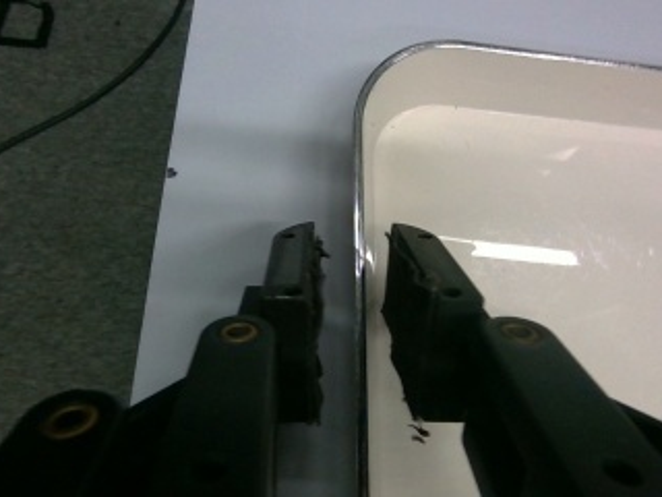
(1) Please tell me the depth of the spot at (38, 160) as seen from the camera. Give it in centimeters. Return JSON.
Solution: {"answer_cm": 73.6}
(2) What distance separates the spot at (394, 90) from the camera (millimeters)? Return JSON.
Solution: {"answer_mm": 124}
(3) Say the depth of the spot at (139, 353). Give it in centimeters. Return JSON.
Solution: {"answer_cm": 10.1}
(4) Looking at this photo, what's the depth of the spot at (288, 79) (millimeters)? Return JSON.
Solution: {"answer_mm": 132}
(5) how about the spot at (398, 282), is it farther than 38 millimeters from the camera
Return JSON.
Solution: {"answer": true}
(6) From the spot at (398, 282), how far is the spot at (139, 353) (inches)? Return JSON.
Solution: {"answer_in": 2.4}
